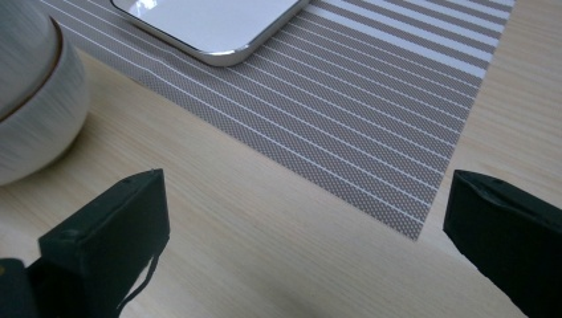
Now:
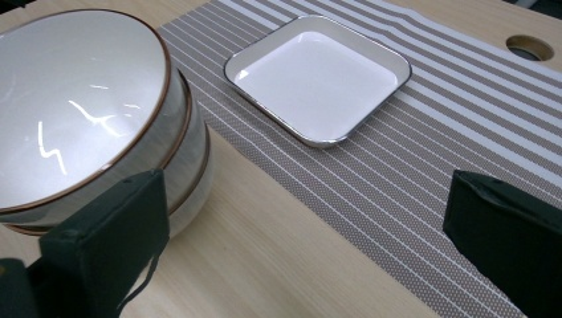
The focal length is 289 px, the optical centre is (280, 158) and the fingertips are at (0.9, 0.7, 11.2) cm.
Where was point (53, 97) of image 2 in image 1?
out of view
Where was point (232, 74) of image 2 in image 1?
[126, 4]
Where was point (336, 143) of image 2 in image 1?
[241, 59]
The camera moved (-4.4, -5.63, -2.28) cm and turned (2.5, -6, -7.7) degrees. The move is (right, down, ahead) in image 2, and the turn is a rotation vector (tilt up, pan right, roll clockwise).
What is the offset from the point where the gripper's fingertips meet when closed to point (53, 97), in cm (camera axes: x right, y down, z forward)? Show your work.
Same point in image 1: out of view, so can't triangulate
Depth ≈ 15.4 cm
Right of the camera = (x − centre x) × depth / focal length = (53 − 280) × 15.4 / 289 = -12.1 cm
Down from the camera = (y − centre y) × depth / focal length = (97 − 158) × 15.4 / 289 = -3.3 cm
From the fingertips = (right, down, depth) − fingertips = (-12.1, -3.3, 15.4) − (0.9, 0.7, 11.2) = (-13.0, -4.0, 4.2) cm
Between the fingers? no
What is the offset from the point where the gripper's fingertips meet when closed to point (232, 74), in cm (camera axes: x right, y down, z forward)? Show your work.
Same point in image 1: (126, 4)
Lens distortion: small
Corrected for the turn = (126, 4) rotated by (-2.5, 6, 7.7) degrees = (185, 10)
Shift in y = 10 − 74 = -64 px
Pixels from centre = 10 − 158 = -148 px
Depth = (focal length × move down − pixels from centre × move ahead) / shift = (289 × (-5.63) − (-148) × (-2.28)) / (-64) = (-1627.07 − 337.44) / (-64) = -1964.51 / (-64) = 30.7 cm
Right of the camera = (x − centre x) × depth / focal length = (232 − 280) × 30.7 / 289 = -5.1 cm
Down from the camera = (y − centre y) × depth / focal length = (74 − 158) × 30.7 / 289 = -8.9 cm
From the fingertips = (right, down, depth) − fingertips = (-5.1, -8.9, 30.7) − (0.9, 0.7, 11.2) = (-6.0, -9.6, 19.5) cm
Between the fingers? no
